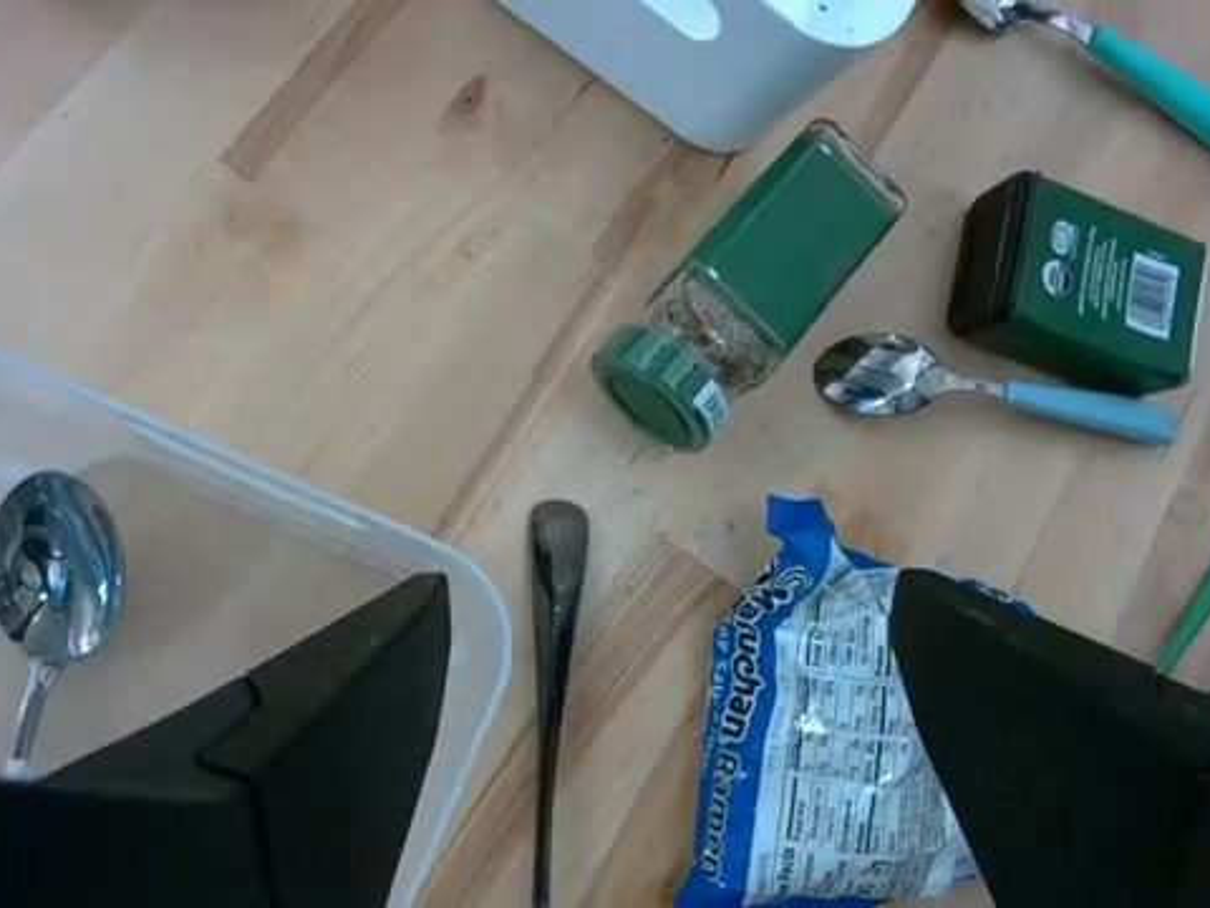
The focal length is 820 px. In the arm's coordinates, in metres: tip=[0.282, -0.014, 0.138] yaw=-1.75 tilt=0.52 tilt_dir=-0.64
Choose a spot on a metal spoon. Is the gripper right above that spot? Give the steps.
Metal spoon: pixel (46, 578)
Where the gripper would land: (514, 575)
Gap right in the image ≈ -0.121 m
Gap up in the image ≈ 0.001 m
Image right, in the arm's axes = (cos(yaw), sin(yaw)) = (cos(-1.75), sin(-1.75)) = (-0.178, -0.984)
Image up, in the arm's axes = (-sin(yaw), cos(yaw)) = (0.984, -0.178)
Move = gap right · image right + gap up · image up = -0.121 · (-0.178, -0.984) + 0.001 · (0.984, -0.178) = (0.023, 0.119) m
Target = tip + move = (0.282, -0.014) + (0.023, 0.119) = (0.305, 0.105) m
Distance to move = √(0.023² + 0.119²) = 0.121 m
Lined up (within 0.02 m)? 0.121 ≥ 0.02, so no
